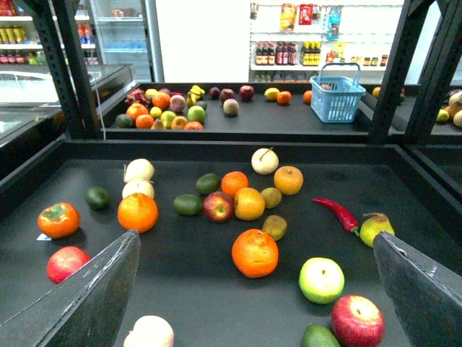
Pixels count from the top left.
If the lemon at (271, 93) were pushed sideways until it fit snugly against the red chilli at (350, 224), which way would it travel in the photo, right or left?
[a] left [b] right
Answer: b
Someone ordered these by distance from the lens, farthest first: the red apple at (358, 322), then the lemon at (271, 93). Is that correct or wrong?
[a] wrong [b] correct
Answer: a
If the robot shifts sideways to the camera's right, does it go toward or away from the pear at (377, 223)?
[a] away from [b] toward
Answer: b
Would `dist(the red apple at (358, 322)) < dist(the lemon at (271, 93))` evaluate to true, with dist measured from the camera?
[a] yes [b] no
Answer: a
